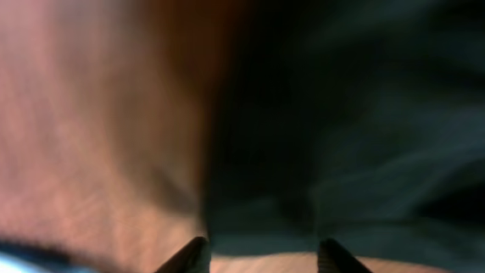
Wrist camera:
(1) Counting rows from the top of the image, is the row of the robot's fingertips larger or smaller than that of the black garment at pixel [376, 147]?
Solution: larger
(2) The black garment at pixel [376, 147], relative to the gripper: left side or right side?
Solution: right
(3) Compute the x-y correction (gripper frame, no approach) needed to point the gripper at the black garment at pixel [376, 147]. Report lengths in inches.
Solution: right 1.4 in, up 1.4 in
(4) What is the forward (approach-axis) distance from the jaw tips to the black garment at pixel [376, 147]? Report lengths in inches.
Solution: 0.3 in
